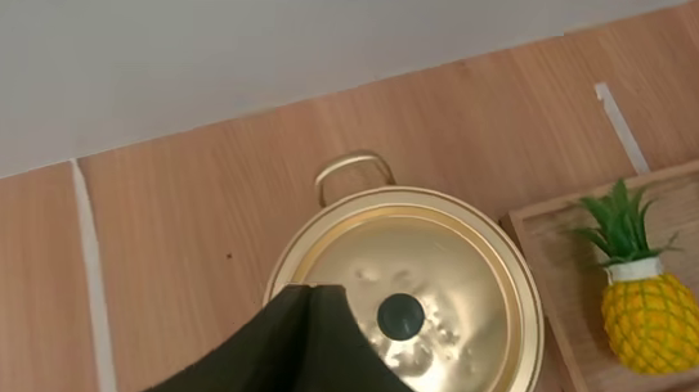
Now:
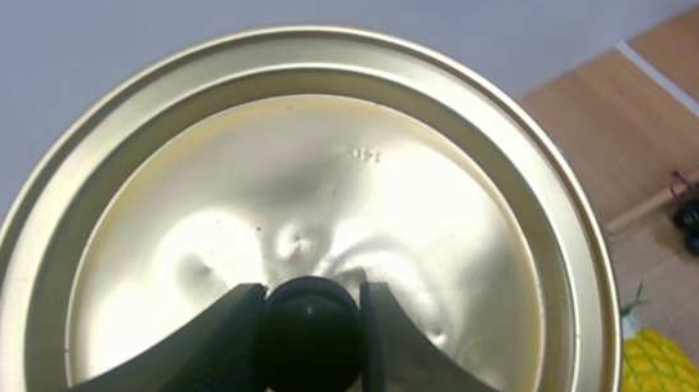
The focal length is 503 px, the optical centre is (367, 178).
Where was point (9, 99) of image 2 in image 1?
out of view
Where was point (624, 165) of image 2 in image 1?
[693, 118]
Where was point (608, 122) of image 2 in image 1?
[690, 71]
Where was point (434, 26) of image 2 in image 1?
out of view
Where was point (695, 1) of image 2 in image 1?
out of view
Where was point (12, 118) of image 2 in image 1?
out of view
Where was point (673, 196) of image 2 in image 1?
out of view
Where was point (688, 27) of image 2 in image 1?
out of view
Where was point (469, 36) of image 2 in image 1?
out of view
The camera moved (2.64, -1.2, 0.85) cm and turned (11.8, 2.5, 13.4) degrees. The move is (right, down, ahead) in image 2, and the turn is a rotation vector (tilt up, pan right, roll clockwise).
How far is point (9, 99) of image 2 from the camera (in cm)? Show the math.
In image 1: out of view, so can't triangulate
Depth: about 22.8 cm
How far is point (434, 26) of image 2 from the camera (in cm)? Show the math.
In image 1: out of view, so can't triangulate
Depth: about 34.4 cm
